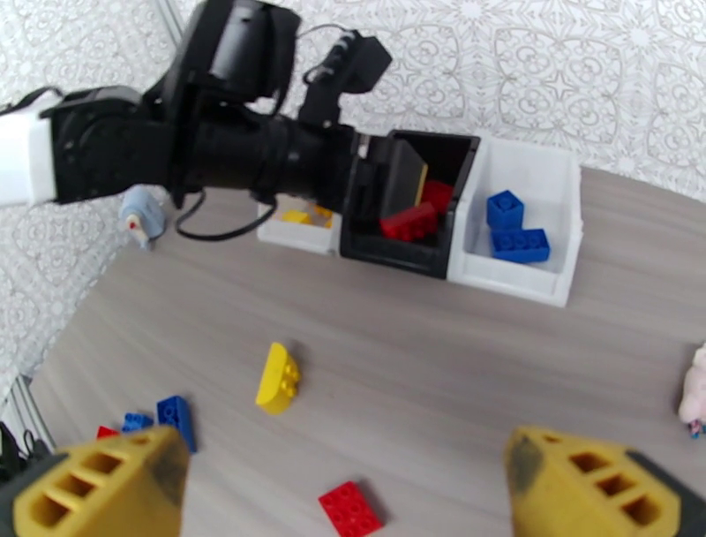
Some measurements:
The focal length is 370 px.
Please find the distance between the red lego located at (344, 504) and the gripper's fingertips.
About 20.2 centimeters

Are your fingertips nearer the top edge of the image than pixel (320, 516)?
Yes

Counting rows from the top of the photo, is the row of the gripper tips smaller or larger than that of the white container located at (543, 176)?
Larger

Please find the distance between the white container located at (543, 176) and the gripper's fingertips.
About 40.7 centimeters

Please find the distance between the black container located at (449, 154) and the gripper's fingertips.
About 40.7 centimeters

